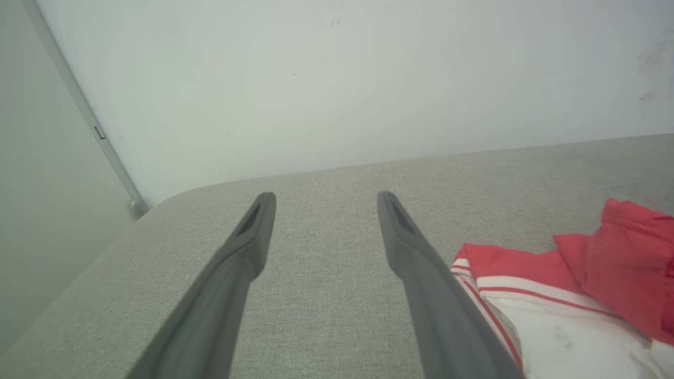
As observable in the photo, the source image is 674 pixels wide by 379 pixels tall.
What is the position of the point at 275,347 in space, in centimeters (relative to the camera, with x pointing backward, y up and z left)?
(-20.5, -13.4, 5.0)

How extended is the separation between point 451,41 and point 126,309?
700mm

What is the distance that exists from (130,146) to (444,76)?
84.9cm

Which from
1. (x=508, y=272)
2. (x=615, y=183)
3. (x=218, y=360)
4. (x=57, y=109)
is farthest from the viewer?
(x=57, y=109)

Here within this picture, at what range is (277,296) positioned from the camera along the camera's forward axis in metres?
0.246

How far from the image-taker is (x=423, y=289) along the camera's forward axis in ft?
0.219

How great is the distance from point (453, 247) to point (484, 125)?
492 mm

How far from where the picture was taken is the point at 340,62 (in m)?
0.579

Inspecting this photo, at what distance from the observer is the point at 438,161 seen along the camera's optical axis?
1.480 ft

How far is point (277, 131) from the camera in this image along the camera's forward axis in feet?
2.192

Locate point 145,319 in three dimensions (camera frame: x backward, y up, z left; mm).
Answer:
(-246, -137, 189)

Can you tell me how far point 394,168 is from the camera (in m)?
0.452

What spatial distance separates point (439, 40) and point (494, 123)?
0.249 meters

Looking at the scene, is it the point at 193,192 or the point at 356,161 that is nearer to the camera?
the point at 193,192

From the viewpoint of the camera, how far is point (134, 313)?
25.4 centimetres

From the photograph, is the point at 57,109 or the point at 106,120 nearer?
the point at 57,109

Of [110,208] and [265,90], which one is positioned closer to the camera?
[265,90]

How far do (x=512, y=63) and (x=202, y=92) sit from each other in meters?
0.724

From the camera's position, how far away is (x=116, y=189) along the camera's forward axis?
71.7 centimetres

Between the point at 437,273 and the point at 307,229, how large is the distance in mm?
268

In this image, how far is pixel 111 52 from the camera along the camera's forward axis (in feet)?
1.915

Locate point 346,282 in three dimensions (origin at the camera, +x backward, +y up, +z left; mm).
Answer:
(-248, -97, -8)

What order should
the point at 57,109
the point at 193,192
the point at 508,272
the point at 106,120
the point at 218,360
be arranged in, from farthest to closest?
the point at 106,120, the point at 57,109, the point at 193,192, the point at 508,272, the point at 218,360
